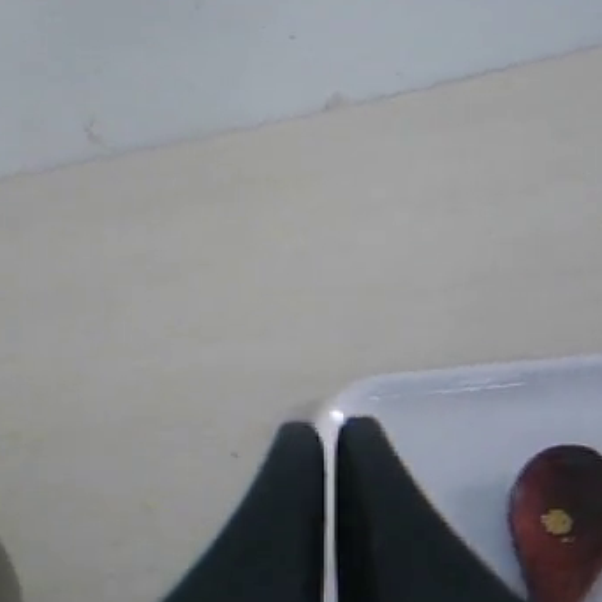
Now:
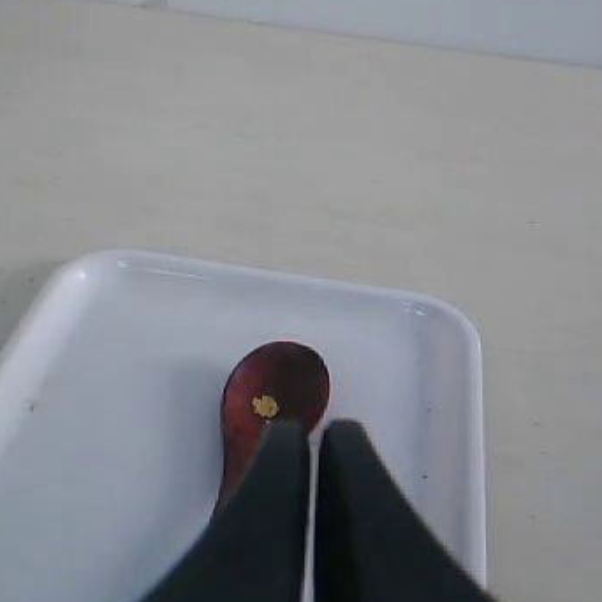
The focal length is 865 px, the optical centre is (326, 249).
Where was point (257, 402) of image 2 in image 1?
[547, 518]
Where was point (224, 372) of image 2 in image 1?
[505, 489]
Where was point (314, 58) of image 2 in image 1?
[501, 111]
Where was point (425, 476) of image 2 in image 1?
out of view
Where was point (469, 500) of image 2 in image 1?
out of view
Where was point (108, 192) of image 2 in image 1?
[340, 318]
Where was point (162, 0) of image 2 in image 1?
[339, 103]
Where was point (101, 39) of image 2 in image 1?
[294, 161]
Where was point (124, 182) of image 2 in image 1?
[352, 303]
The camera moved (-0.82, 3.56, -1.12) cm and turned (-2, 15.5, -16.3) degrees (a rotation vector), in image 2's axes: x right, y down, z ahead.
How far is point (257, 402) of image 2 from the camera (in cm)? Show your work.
In image 1: (547, 518)
Lens distortion: small
With the camera's turn undone = (547, 518) rotated by (2, -15.5, 16.3) degrees = (233, 497)
Disparity in y = 497 - 402 = 95 px
Pixels from centre = 497 - 249 = 248 px
Depth = (focal length * move down - pixels from centre * move ahead) / disparity = (865 * 3.56 - 248 * (-1.12)) / 95 = (3079.4 - (-277.76)) / 95 = 3357.16 / 95 = 35.3 cm
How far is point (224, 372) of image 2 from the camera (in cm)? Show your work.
In image 1: (505, 489)
Lens distortion: small
With the camera's turn undone = (505, 489) rotated by (2, -15.5, 16.3) degrees = (202, 462)
Disparity in y = 462 - 372 = 90 px
Pixels from centre = 462 - 249 = 213 px
Depth = (focal length * move down - pixels from centre * move ahead) / disparity = (865 * 3.56 - 213 * (-1.12)) / 90 = (3079.4 - (-238.56)) / 90 = 3317.96 / 90 = 36.9 cm
